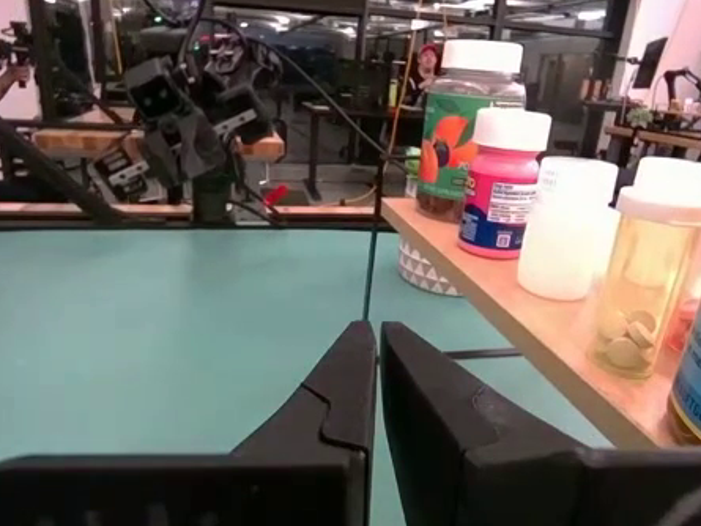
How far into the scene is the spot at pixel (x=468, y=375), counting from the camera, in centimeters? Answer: 8.0 cm
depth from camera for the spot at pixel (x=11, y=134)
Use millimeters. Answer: 634 mm
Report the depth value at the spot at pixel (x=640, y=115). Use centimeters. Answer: 360.6 cm
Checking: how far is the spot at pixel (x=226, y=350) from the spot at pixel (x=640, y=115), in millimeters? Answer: 3975 mm
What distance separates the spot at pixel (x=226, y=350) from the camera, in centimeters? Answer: 44.8 cm
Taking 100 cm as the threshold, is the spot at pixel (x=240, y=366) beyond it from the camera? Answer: No
